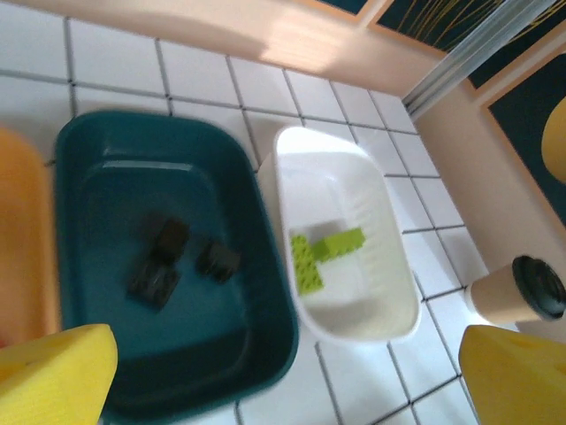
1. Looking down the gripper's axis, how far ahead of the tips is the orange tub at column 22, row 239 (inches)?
Approximately 6.3 inches
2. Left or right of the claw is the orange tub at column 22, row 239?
Left
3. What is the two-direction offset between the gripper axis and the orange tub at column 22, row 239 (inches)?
8.0 inches to the left, then 2.5 inches down
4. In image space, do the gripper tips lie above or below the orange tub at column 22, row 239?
Below
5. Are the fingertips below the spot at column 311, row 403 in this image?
No
